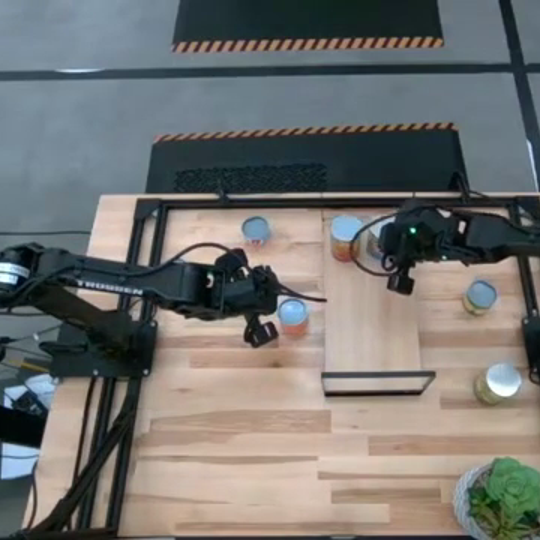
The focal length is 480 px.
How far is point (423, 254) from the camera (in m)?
0.873
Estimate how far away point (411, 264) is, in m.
0.942
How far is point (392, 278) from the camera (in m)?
0.907
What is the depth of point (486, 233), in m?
0.772
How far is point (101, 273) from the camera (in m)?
0.682
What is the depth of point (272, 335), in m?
0.866
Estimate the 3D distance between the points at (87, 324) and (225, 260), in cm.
26.1
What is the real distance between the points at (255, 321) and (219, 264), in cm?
12.8
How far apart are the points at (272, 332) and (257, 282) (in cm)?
15.1
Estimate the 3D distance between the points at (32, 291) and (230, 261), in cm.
32.5
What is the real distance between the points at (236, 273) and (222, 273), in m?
0.123
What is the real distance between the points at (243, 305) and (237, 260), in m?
0.155
